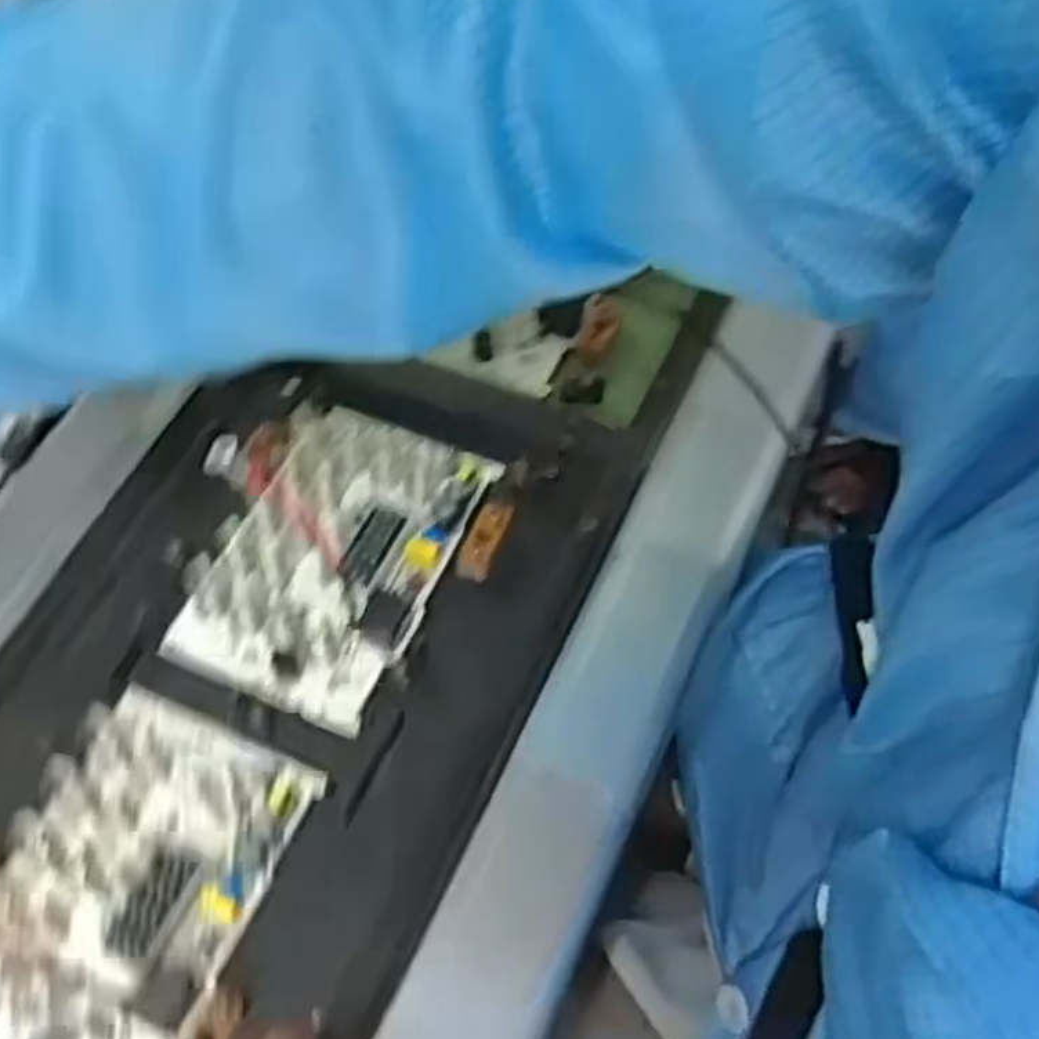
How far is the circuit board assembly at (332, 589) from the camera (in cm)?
45.2
